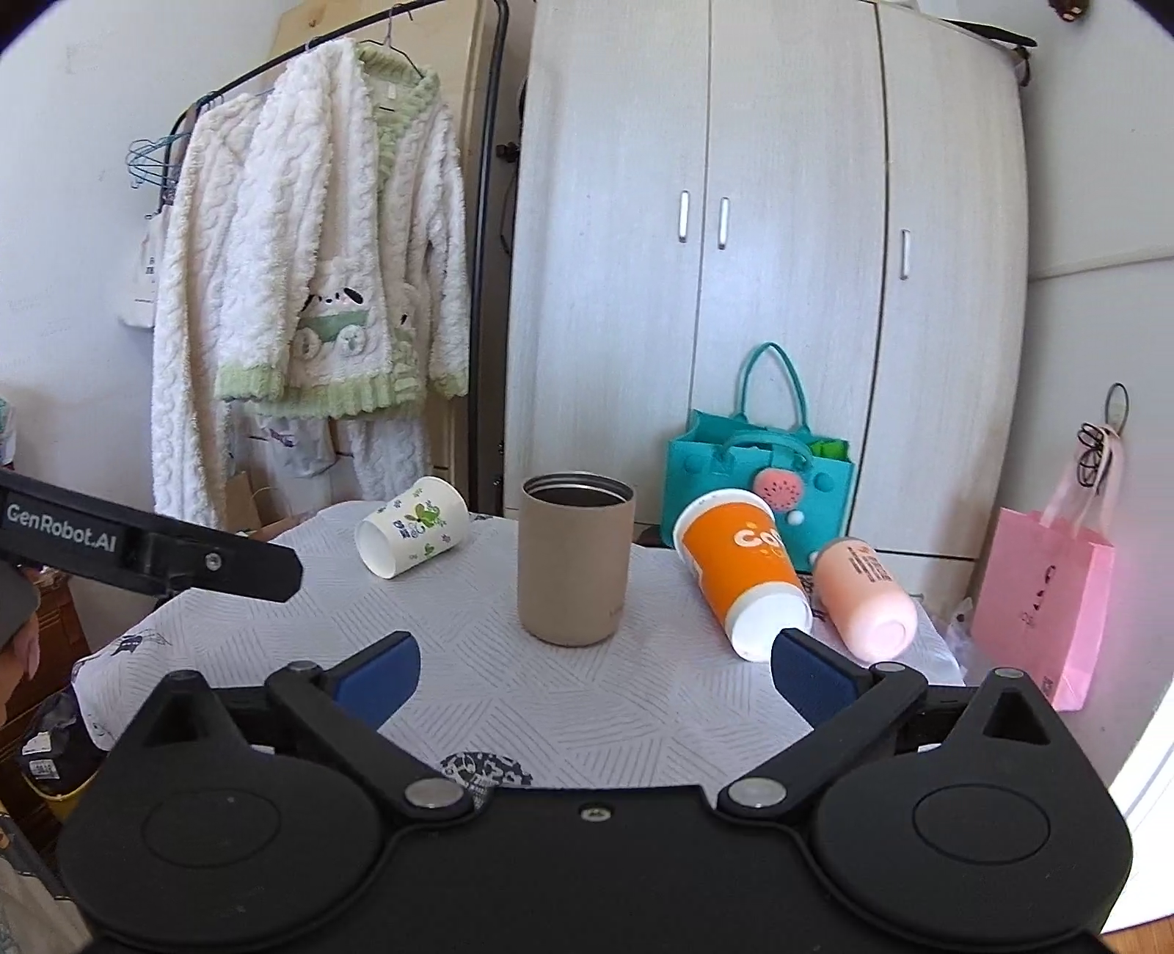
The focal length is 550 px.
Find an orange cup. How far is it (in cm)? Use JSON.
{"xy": [742, 573], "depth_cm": 36.4}
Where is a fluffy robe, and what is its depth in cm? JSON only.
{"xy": [316, 316], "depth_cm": 69.2}
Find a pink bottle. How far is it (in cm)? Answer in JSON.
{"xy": [866, 599], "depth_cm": 34.8}
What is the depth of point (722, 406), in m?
0.983
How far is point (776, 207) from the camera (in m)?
0.845
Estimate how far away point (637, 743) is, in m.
0.278
